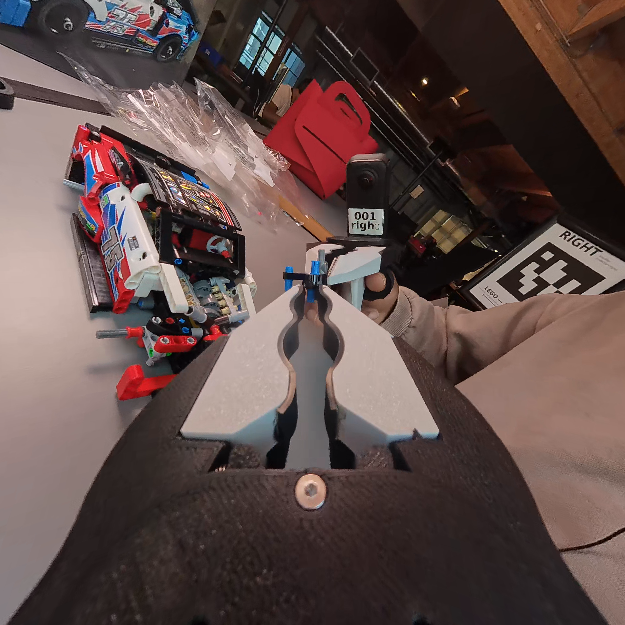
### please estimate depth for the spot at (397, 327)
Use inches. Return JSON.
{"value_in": 13.6}

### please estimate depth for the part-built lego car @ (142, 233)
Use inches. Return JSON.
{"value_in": 7.0}

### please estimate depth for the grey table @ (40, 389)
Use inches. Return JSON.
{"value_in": 5.0}

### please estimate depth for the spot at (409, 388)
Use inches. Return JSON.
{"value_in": 3.0}

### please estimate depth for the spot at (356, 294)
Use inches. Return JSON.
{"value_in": 8.4}

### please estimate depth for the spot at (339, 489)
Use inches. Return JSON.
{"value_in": 2.0}

